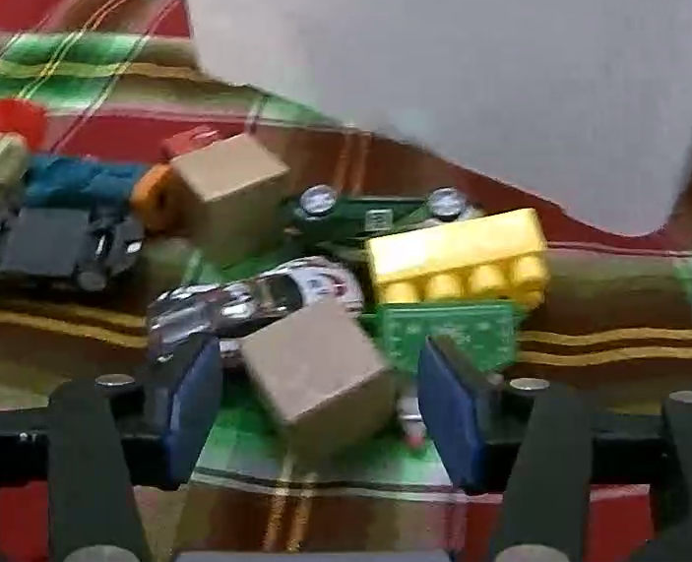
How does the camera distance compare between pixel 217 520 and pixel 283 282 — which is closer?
pixel 217 520

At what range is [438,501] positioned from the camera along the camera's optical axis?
180mm

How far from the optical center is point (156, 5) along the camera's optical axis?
1.365 ft

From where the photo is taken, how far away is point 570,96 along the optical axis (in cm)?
23.4

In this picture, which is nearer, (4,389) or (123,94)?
(4,389)

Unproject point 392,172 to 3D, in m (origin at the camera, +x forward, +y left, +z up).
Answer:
(0.277, -0.018, 0.041)

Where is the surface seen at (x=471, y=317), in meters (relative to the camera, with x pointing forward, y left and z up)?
(0.187, -0.032, -0.010)

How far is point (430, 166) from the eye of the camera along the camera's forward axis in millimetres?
281

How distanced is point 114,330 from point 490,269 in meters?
0.114

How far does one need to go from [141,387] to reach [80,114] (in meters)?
0.245

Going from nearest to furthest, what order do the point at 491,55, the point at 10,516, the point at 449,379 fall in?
the point at 449,379 → the point at 10,516 → the point at 491,55

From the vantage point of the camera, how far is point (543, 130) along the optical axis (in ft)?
0.816

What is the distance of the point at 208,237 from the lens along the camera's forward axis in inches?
9.06

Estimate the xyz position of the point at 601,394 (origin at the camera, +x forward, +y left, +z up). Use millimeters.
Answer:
(194, -70, -33)

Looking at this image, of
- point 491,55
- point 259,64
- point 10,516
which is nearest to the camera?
point 10,516

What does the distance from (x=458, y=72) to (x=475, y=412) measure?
182mm

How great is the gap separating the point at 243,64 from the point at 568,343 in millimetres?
200

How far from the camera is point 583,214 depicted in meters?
0.261

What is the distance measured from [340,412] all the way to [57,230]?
0.116 meters

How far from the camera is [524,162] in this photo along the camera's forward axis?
0.263 meters

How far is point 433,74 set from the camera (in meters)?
0.262

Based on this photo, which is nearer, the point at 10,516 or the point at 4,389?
the point at 10,516

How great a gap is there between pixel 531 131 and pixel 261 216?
101 millimetres
